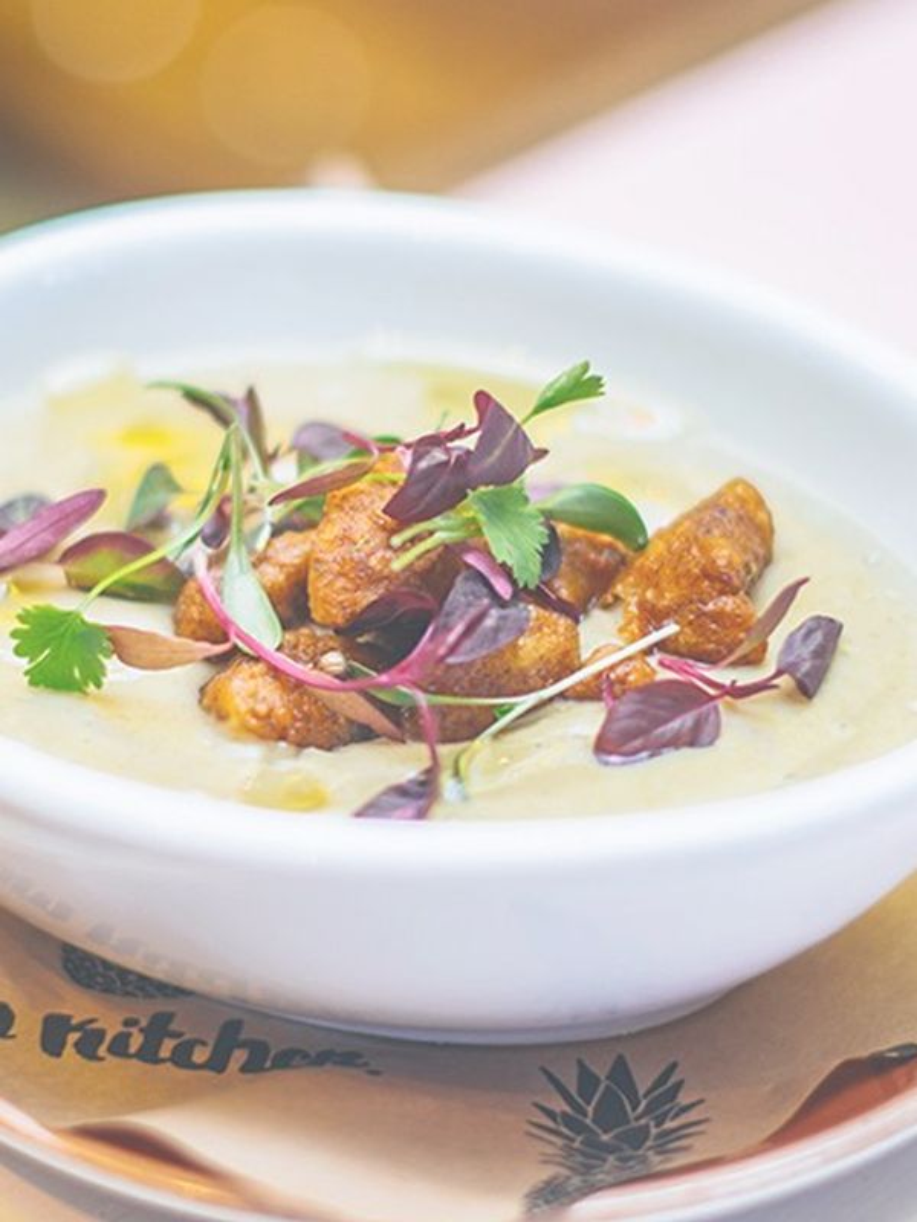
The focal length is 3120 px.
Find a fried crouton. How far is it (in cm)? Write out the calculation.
Location: (702, 575)
Edges: (665, 646), (757, 489)
Size in pixels = √((757 - 665)² + (646 - 489)²) = 182 px
Real size ≈ 3.1 cm
Depth = focal length · real size / size in pixels = 3120 · 3.1 / 182 = 53.1 cm
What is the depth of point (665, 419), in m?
0.630
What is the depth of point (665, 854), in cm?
43.8
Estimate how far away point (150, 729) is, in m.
0.498
